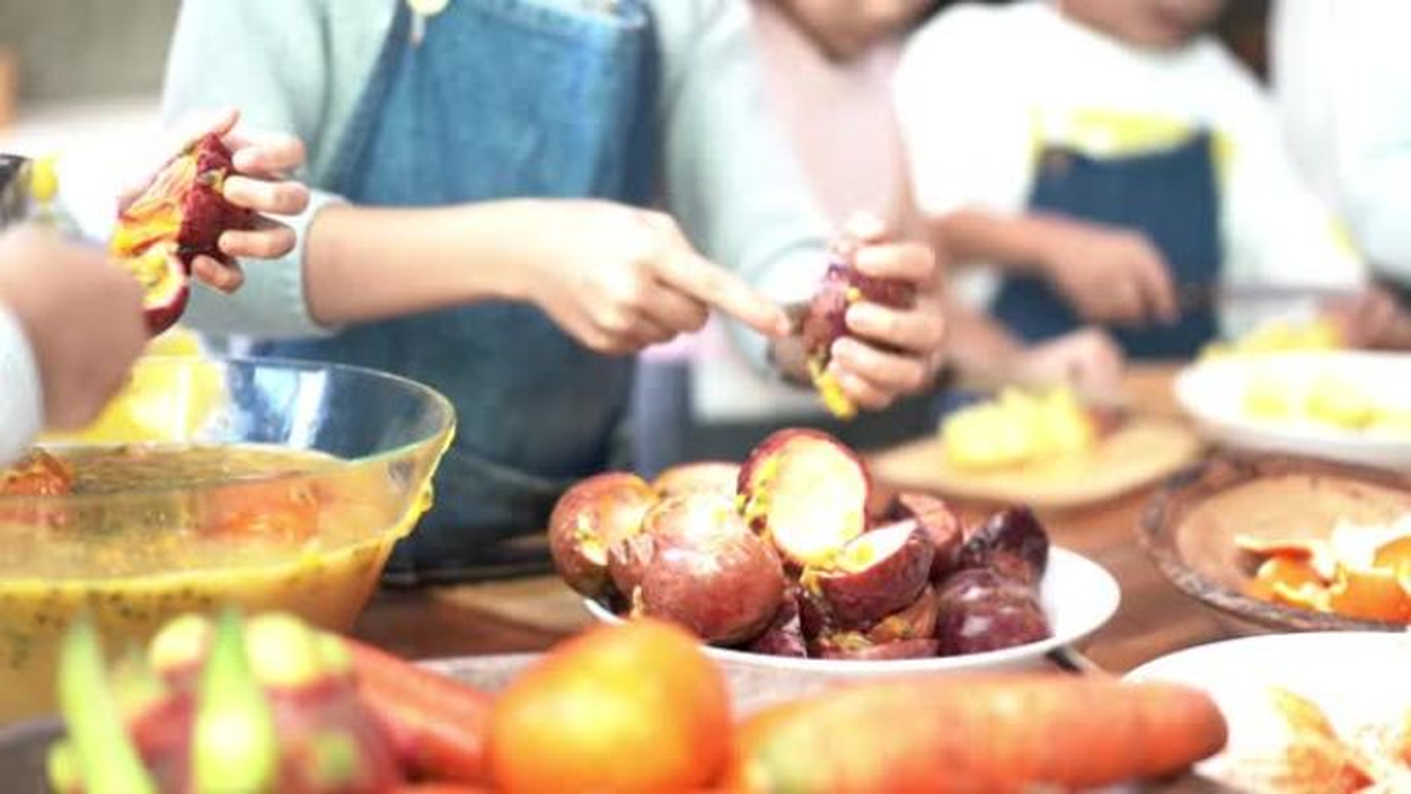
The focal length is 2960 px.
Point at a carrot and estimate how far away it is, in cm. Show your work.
Location: (425, 716)
Opposite edges: (345, 640), (485, 776)
Apparent span = sqrt((485 - 345)^2 + (776 - 640)^2) = 195 px
Physical span: about 6.9 cm
Depth = focal length * physical span / apparent span = 2960 * 6.9 / 195 = 104.7 cm
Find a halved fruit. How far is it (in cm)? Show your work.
Location: (178, 227)
Opposite edges: (147, 322), (217, 137)
Apparent span = sqrt((217 - 147)^2 + (322 - 137)^2) = 198 px
Physical span: about 8.8 cm
Depth = focal length * physical span / apparent span = 2960 * 8.8 / 198 = 131.6 cm
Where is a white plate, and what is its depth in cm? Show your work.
Location: (1061, 601)
Opposite edges: (599, 617), (1119, 601)
Apparent span = sqrt((1119 - 599)^2 + (617 - 601)^2) = 520 px
Physical span: about 24.5 cm
Depth = focal length * physical span / apparent span = 2960 * 24.5 / 520 = 139.5 cm
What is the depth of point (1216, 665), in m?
1.298
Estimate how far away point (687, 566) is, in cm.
127.3
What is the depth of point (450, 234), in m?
1.511
